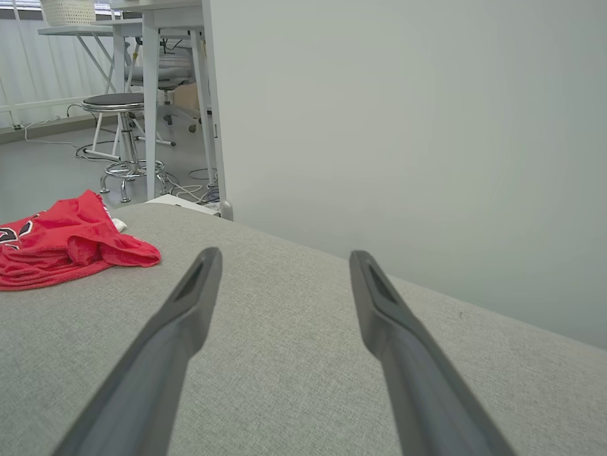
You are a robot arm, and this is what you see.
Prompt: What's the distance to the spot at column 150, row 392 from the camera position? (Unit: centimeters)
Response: Somewhere near 6.1 cm.

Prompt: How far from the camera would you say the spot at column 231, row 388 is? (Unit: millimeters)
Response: The camera is 270 mm from the spot at column 231, row 388.

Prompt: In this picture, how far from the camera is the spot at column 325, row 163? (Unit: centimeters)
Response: Close to 67.3 cm.

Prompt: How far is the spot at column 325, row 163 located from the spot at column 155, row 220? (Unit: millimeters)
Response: Around 353 mm, point to point.

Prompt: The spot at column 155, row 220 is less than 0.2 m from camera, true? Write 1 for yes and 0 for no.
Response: 0

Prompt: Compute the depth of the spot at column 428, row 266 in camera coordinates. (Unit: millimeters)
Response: Its depth is about 633 mm.

